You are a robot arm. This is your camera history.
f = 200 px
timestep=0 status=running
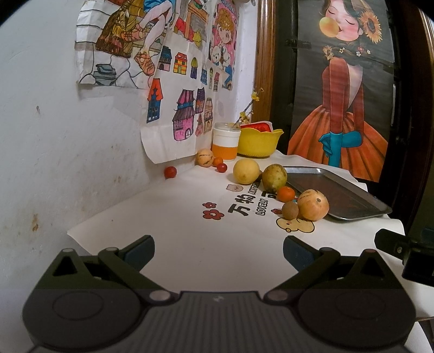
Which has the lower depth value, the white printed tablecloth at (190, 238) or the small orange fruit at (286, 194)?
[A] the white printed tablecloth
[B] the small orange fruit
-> [A] the white printed tablecloth
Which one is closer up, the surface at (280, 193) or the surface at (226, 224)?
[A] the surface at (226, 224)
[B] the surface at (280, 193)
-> [A] the surface at (226, 224)
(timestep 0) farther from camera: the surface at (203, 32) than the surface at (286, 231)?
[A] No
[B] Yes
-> [B] Yes
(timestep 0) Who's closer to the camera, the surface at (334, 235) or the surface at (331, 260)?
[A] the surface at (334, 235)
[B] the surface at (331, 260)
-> [B] the surface at (331, 260)
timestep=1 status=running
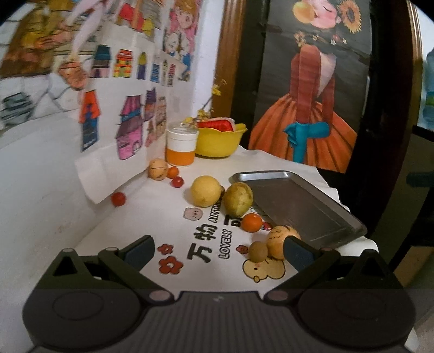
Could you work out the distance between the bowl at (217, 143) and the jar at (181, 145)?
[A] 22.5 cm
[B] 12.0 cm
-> [B] 12.0 cm
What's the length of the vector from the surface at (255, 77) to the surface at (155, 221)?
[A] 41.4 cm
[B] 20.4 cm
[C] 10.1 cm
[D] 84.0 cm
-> [D] 84.0 cm
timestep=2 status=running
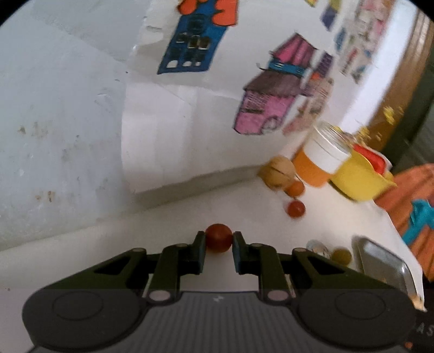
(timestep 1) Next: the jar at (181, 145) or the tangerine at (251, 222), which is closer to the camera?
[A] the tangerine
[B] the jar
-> [A] the tangerine
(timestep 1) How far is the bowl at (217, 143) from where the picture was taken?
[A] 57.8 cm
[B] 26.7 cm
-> [A] 57.8 cm
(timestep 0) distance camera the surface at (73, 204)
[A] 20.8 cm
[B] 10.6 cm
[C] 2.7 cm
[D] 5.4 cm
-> [A] 20.8 cm
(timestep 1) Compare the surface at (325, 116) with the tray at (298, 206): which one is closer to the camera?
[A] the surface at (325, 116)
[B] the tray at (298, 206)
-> [B] the tray at (298, 206)
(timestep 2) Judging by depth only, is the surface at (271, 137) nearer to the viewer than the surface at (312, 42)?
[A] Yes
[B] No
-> [B] No
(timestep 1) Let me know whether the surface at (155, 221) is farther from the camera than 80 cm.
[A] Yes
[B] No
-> [B] No
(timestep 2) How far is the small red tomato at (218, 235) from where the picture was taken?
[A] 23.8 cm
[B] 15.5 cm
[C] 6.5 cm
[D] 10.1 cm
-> [B] 15.5 cm
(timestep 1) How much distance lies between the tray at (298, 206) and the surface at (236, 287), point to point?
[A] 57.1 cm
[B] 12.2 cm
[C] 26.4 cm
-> [C] 26.4 cm
